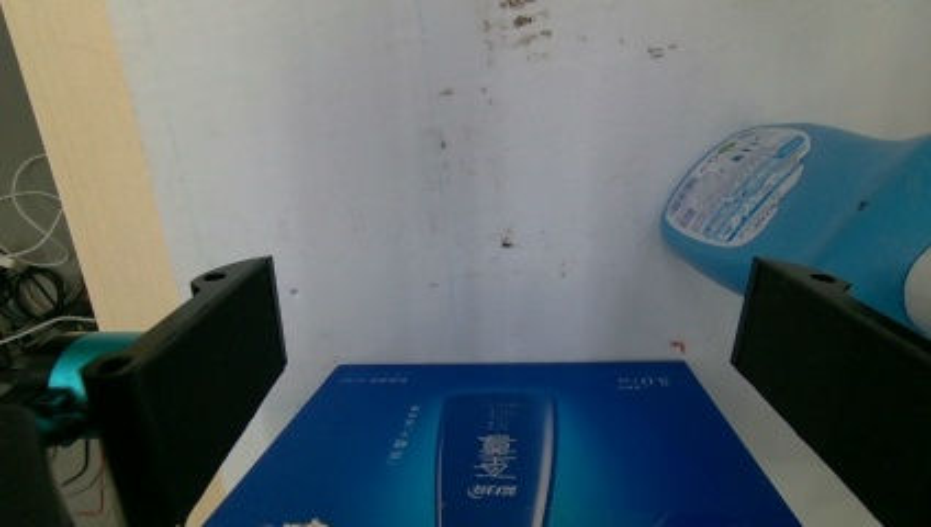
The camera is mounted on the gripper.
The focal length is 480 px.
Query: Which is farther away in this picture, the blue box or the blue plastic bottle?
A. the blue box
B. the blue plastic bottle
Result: A
